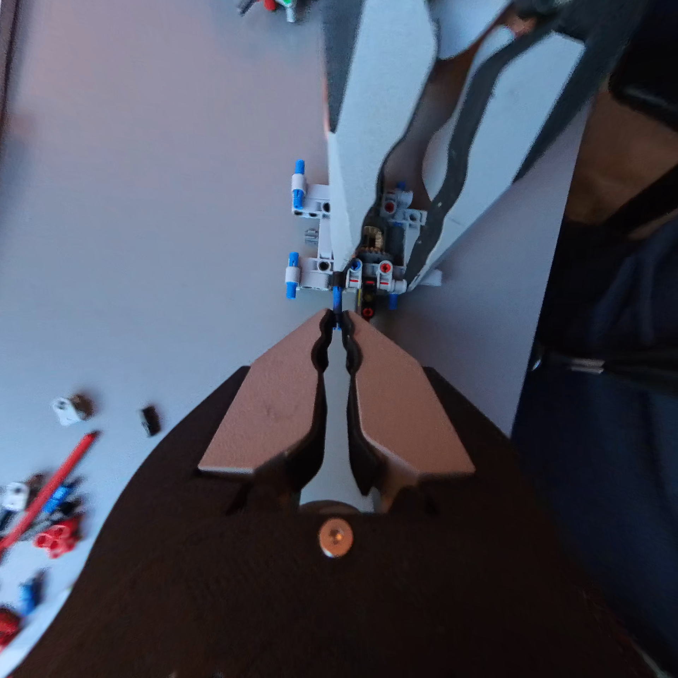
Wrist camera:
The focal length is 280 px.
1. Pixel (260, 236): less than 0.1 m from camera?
No
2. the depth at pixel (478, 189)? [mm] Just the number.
117
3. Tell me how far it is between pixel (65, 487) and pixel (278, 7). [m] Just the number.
0.304
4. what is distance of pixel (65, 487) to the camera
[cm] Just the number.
14.4
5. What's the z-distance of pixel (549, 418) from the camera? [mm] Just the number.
216
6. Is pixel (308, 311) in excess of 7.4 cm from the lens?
Yes
